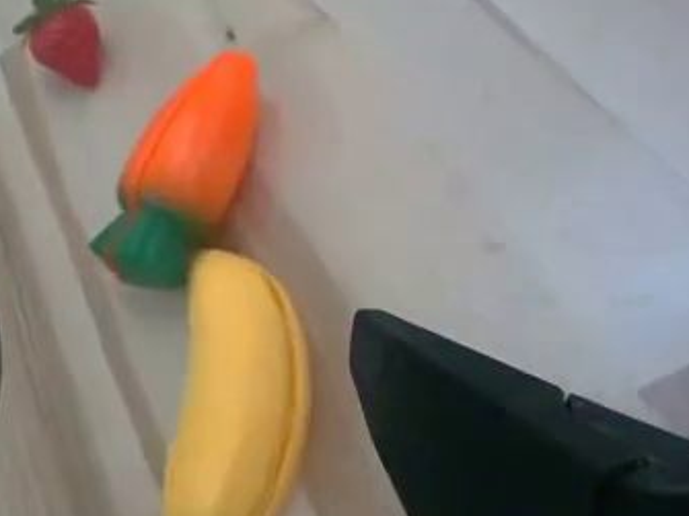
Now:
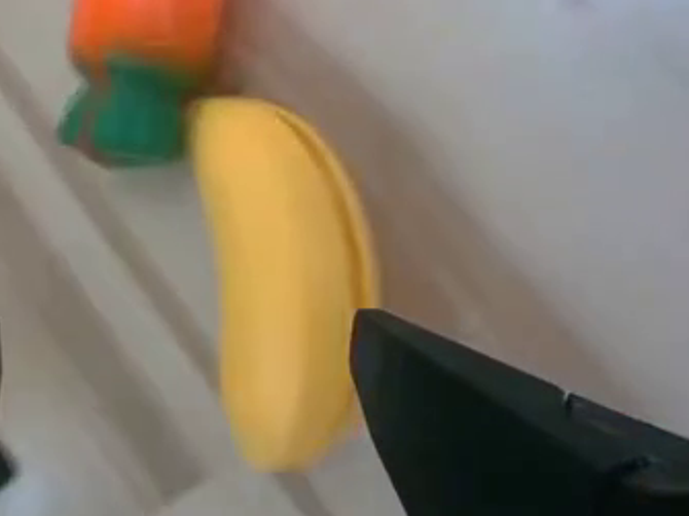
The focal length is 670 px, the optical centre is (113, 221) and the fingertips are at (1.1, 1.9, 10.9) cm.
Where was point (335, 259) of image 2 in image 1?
[277, 392]
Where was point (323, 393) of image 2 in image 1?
[240, 491]
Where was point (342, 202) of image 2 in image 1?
[292, 350]
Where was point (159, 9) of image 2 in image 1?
[190, 172]
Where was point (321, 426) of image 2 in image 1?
out of view
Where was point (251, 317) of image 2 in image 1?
[200, 414]
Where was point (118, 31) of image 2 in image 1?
[156, 181]
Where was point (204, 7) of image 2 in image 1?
[224, 182]
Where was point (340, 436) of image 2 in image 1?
out of view
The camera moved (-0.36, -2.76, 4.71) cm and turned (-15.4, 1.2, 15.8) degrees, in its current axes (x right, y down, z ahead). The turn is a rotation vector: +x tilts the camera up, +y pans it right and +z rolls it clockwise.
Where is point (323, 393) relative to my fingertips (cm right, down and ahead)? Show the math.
In image 1: (240, 491)
Lens distortion: small
Corrected for the turn = (240, 491) rotated by (15.4, -1.2, -15.8) degrees = (259, 260)
Shift in y = 260 − 393 = -133 px
Pixels from centre = 260 − 221 = 39 px
Depth = (focal length × move down − pixels from centre × move ahead) / shift = (670 × (-2.76) − 39 × 4.71) / (-133) = (-1849.2 − 183.69) / (-133) = -2032.89 / (-133) = 15.3 cm
Right of the camera = (x − centre x) × depth / focal length = (323 − 113) × 15.3 / 670 = 4.8 cm
Down from the camera = (y − centre y) × depth / focal length = (393 − 221) × 15.3 / 670 = 3.9 cm
From the fingertips = (right, down, depth) − fingertips = (4.8, 3.9, 15.3) − (1.1, 1.9, 10.9) = (3.7, 2.0, 4.4) cm
Between the fingers? no
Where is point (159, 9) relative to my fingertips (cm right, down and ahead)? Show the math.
In image 1: (190, 172)
Lens distortion: small
Corrected for the turn = (190, 172) rotated by (15.4, -1.2, -15.8) degrees = (137, -34)
Shift in y = -34 − 9 = -43 px
Pixels from centre = -34 − 221 = -255 px
Depth = (focal length × move down − pixels from centre × move ahead) / shift = (670 × (-2.76) − (-255) × 4.71) / (-43) = (-1849.2 − (-1201.05)) / (-43) = -648.15 / (-43) = 15.1 cm
Right of the camera = (x − centre x) × depth / focal length = (159 − 113) × 15.1 / 670 = 1.0 cm
Down from the camera = (y − centre y) × depth / focal length = (9 − 221) × 15.1 / 670 = -4.8 cm
From the fingertips = (right, down, depth) − fingertips = (1.0, -4.8, 15.1) − (1.1, 1.9, 10.9) = (-0.1, -6.7, 4.2) cm
Between the fingers? no
